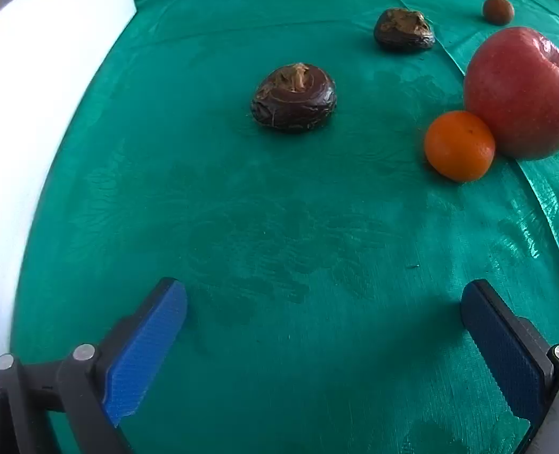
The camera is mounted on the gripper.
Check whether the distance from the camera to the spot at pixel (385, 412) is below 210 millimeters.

yes

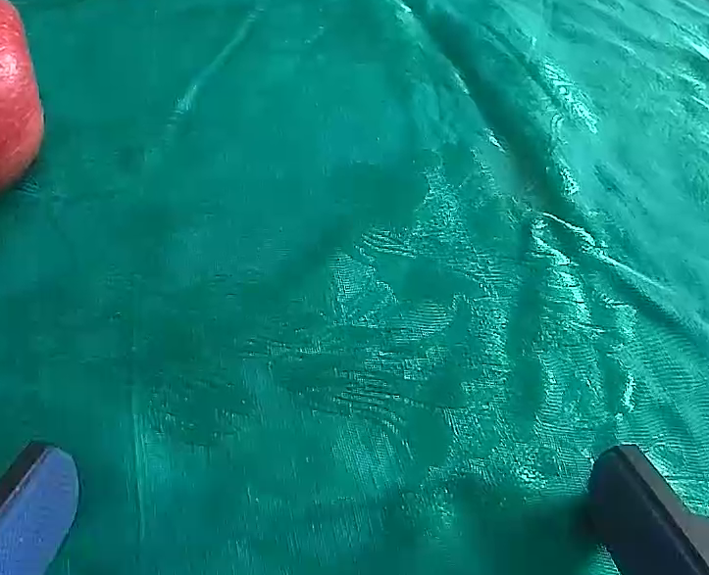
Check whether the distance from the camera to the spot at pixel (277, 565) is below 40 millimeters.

no

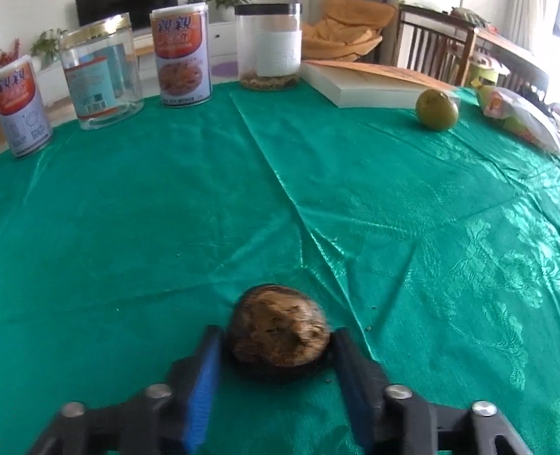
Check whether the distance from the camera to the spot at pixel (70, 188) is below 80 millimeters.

no

